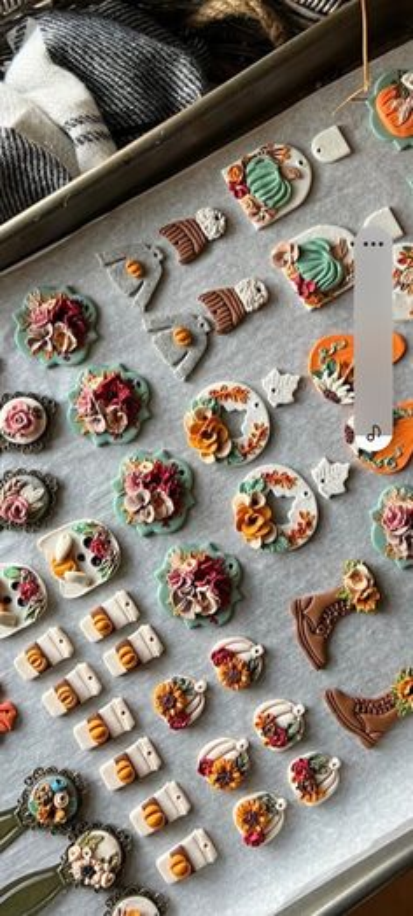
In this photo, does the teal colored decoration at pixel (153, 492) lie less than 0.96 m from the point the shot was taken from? Yes
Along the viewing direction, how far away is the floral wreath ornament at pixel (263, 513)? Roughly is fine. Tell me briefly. About 0.76 m from the camera.
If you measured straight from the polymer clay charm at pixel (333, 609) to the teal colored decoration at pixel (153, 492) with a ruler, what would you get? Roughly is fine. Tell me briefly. Somewhere around 0.09 m.
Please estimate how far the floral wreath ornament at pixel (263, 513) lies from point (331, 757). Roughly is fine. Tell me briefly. It comes to 0.10 m.
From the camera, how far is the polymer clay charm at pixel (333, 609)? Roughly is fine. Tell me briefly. It's roughly 0.76 m from the lens.
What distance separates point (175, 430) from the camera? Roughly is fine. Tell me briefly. It's roughly 0.77 m from the lens.
